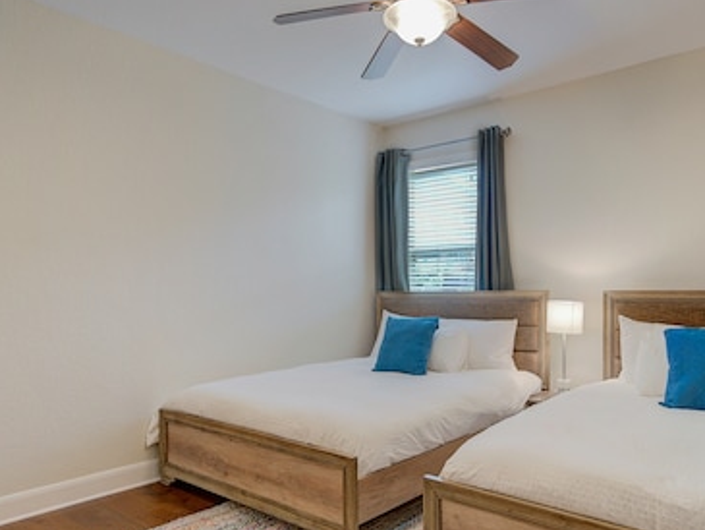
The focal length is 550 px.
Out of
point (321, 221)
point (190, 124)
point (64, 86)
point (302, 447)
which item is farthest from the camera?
point (321, 221)

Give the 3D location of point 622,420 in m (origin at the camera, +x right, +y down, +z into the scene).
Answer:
(1.12, 0.65, 2.21)

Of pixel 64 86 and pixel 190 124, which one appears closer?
pixel 64 86

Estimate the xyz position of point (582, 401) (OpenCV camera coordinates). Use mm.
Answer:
(1113, 660, 2583)

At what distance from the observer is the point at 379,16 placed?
302 cm

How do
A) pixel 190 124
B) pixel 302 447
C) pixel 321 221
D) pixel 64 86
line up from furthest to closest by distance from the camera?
pixel 321 221 → pixel 190 124 → pixel 64 86 → pixel 302 447

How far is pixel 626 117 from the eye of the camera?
3635 millimetres

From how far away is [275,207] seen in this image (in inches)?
164

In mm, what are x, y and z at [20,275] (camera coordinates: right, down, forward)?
(-1708, 60, 2880)

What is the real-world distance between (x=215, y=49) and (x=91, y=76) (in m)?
0.74

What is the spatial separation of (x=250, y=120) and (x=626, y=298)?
9.30 ft

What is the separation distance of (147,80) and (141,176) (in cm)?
59

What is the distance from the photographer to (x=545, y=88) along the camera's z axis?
4032 mm

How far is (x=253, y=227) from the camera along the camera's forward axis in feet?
13.1

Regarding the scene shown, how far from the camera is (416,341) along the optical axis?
359cm

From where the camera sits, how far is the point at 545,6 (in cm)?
288

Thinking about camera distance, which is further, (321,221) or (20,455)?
(321,221)

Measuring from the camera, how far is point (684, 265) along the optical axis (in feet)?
11.0

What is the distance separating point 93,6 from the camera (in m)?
3.01

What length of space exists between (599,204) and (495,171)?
0.80m

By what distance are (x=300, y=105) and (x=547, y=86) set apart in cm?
186

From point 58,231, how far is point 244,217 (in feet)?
4.07

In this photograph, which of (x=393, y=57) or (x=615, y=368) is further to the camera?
(x=615, y=368)
